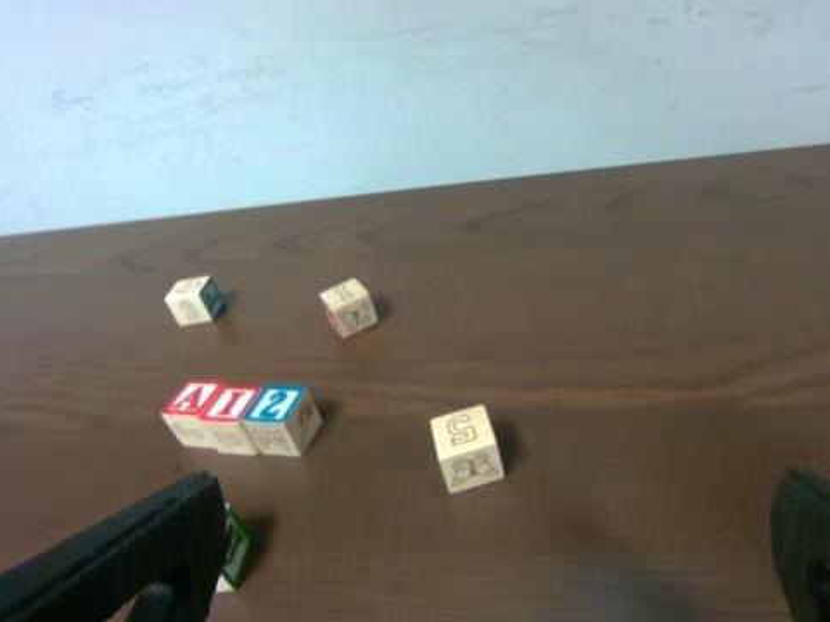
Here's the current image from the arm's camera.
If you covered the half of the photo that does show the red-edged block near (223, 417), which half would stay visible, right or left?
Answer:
Right.
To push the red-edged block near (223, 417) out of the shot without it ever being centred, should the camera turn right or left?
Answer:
Right.
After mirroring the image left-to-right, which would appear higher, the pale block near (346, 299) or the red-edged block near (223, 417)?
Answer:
The pale block.
